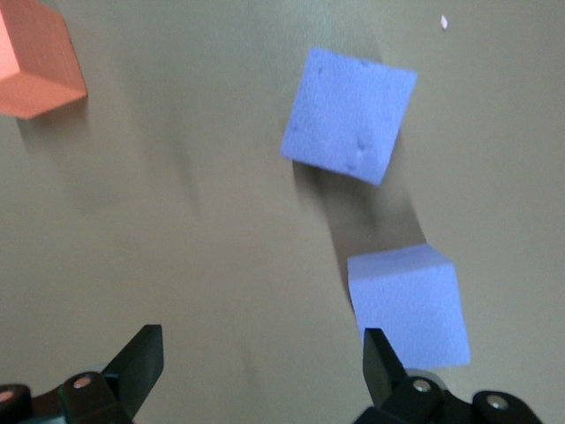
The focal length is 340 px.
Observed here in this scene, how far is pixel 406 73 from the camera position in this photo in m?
0.178

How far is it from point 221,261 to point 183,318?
0.060m

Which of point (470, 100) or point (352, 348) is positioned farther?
point (352, 348)

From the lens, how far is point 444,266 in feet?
0.617

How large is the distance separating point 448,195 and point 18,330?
37.9 centimetres

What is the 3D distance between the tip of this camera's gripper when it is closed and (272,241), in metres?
0.107

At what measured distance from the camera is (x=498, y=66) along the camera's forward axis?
226mm

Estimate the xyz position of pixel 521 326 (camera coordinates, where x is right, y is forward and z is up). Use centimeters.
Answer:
(17.0, 24.4, -8.0)

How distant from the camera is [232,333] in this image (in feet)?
0.906

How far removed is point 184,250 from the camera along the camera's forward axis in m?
0.273

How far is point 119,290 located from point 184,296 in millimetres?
57

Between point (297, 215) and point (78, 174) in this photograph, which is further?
point (78, 174)

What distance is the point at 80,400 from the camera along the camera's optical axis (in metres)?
0.095

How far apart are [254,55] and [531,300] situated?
265mm

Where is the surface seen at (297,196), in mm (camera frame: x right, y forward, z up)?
(9, 256, 14)

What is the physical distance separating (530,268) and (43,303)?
392mm

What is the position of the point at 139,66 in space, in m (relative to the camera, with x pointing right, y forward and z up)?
(-0.112, 0.261, 0.115)

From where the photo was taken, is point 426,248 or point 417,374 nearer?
point 426,248

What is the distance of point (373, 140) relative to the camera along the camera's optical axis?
18.5 cm

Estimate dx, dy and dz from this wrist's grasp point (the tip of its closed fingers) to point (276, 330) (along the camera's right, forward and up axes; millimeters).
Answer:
(4, 106, -29)

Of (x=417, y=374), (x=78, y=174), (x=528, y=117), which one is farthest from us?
(x=78, y=174)

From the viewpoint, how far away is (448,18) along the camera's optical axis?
0.745ft

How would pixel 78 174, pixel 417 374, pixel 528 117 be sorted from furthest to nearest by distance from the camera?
pixel 78 174 → pixel 417 374 → pixel 528 117

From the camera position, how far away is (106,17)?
0.260 m

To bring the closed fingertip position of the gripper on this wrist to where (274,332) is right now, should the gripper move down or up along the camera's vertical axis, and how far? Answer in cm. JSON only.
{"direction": "down", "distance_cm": 3.0}

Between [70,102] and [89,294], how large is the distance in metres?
0.160

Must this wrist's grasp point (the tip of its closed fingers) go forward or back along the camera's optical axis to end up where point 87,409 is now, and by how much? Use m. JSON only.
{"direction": "back", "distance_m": 0.077}
